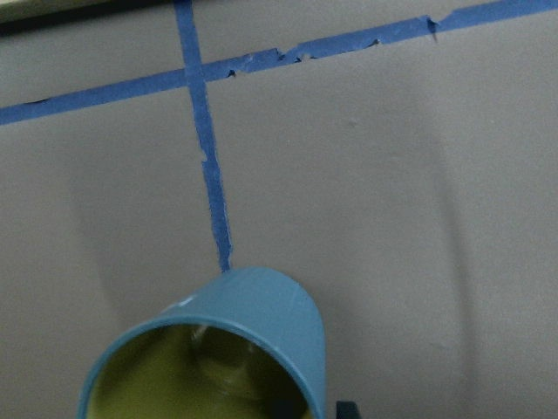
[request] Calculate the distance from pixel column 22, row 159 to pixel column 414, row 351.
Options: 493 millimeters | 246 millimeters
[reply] 246 millimeters
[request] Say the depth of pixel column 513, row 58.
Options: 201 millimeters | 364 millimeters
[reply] 201 millimeters
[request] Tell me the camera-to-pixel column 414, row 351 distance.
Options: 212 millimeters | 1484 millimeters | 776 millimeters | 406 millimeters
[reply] 212 millimeters
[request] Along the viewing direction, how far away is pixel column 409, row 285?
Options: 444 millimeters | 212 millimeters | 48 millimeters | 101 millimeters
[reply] 212 millimeters
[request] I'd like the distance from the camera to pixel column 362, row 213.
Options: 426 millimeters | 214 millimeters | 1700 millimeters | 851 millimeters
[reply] 214 millimeters
